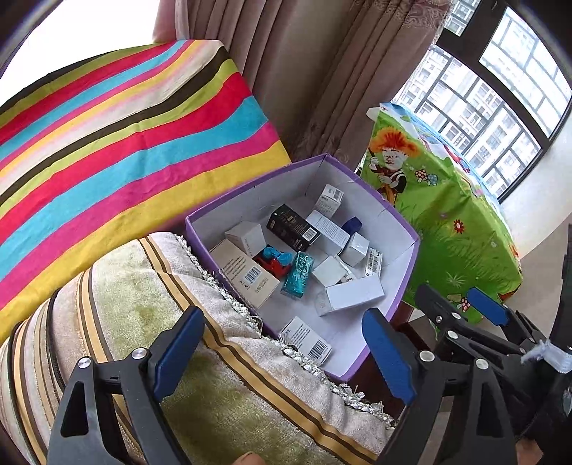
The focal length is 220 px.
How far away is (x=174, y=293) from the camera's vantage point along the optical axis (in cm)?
12.5

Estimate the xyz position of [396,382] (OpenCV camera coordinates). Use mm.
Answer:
(45, 54, 67)

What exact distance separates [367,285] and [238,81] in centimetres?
42.3

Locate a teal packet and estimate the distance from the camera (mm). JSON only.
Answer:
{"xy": [298, 273], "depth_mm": 326}

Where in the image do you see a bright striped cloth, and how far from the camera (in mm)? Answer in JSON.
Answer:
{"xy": [124, 143], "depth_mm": 262}

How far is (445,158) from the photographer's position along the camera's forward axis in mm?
442

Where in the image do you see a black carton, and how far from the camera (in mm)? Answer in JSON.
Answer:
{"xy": [292, 227], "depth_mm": 356}

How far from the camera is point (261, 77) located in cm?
55.6

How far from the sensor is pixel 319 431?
87 mm

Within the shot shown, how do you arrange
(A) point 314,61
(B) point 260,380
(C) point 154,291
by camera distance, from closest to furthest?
(B) point 260,380 → (C) point 154,291 → (A) point 314,61

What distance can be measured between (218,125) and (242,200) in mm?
176

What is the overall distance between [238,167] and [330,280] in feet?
0.714

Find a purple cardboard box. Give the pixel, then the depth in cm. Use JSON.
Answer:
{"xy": [407, 229], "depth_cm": 35.5}

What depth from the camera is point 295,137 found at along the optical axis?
38.45 inches

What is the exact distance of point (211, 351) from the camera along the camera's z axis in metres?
0.100

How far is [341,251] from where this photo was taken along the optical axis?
1.285 ft

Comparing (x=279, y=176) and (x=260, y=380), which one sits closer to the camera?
(x=260, y=380)

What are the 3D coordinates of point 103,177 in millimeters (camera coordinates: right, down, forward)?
(-247, -94, 217)

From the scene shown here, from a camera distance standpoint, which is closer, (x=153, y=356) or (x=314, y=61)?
(x=153, y=356)

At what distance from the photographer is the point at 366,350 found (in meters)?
0.210

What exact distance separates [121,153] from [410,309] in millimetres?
1241
